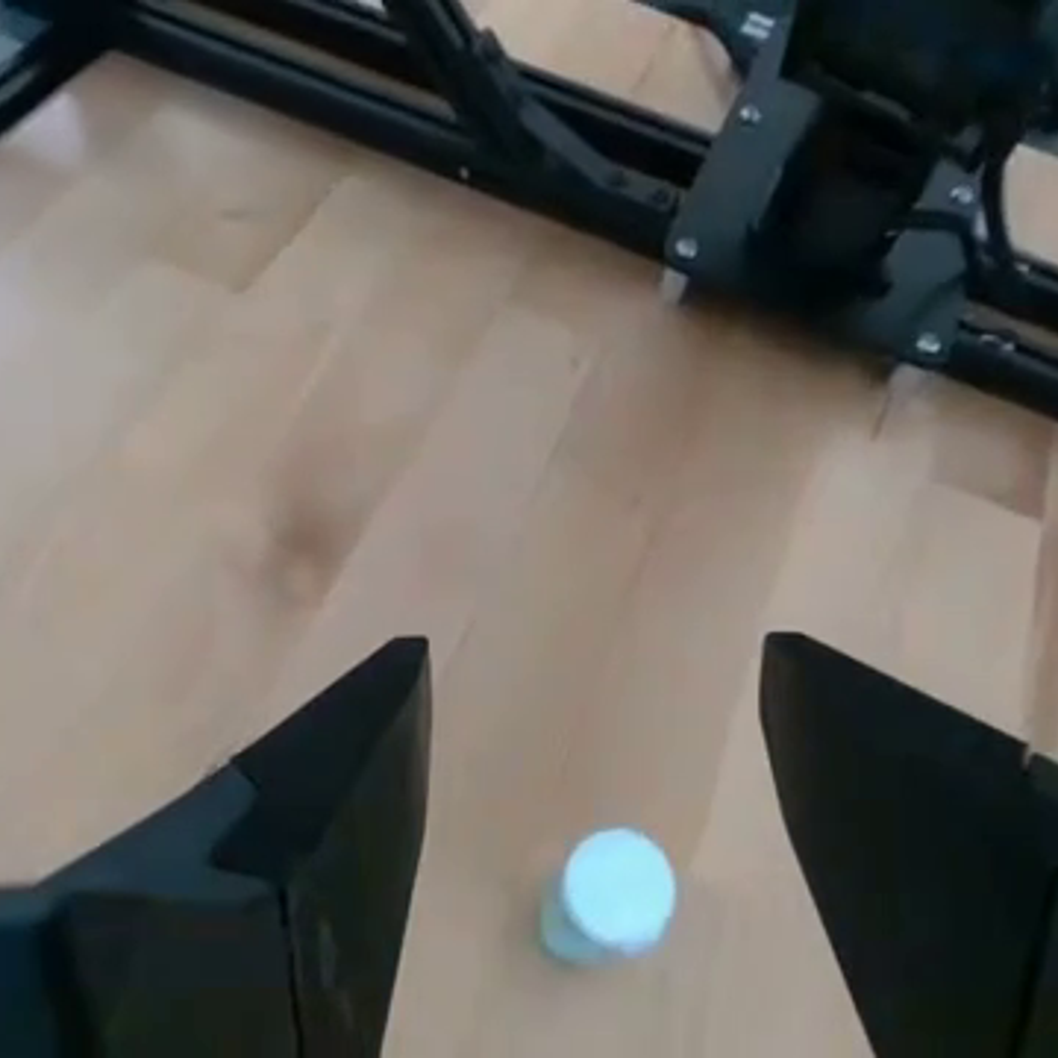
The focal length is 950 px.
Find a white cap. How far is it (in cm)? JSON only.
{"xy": [618, 886], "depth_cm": 22.2}
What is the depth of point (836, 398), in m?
0.397
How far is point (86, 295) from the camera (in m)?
0.374
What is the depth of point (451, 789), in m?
0.290
